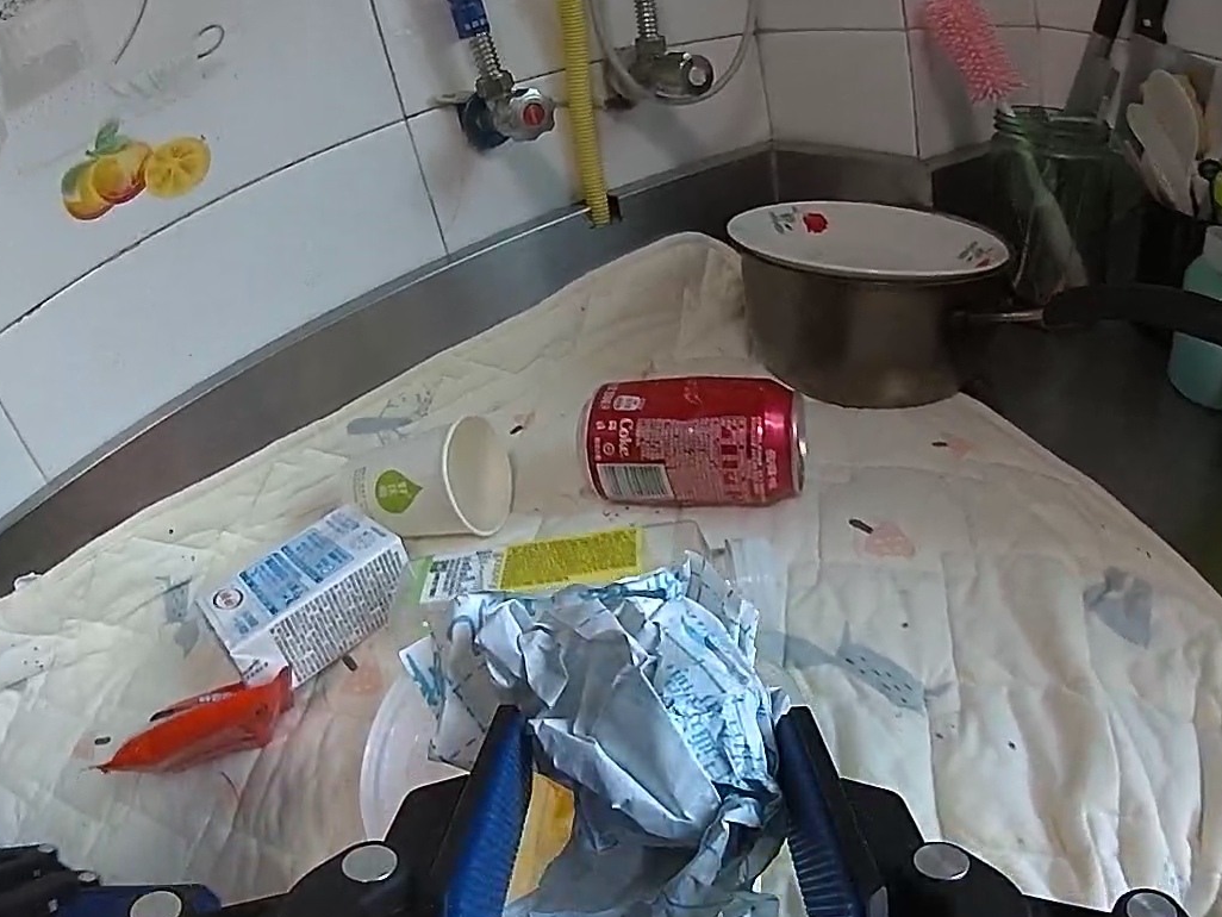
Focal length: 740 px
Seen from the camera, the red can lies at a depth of 36 cm.
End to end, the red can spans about 11 cm.
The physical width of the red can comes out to 7 cm.
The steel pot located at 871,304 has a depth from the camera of 39 cm.
